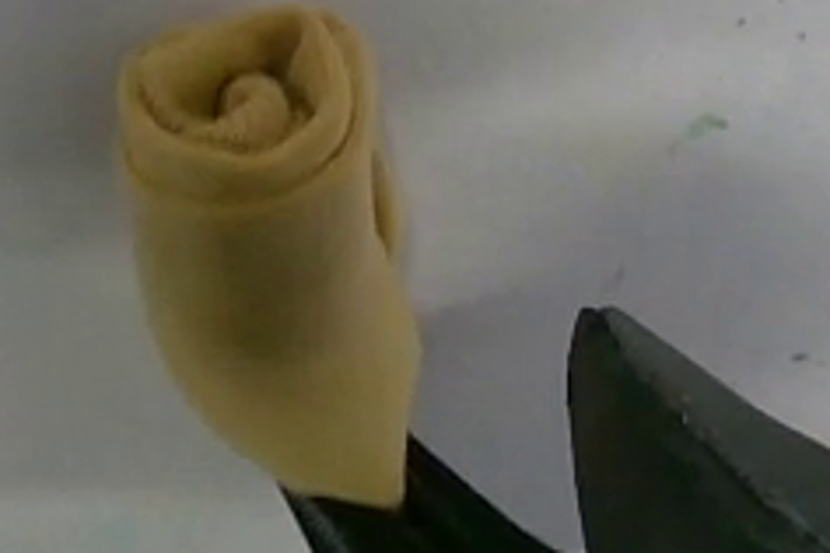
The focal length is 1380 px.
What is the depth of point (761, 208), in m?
0.236
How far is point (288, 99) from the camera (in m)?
0.175
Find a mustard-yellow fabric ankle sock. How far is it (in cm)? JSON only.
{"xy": [264, 194], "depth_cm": 16.4}
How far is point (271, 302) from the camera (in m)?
0.173
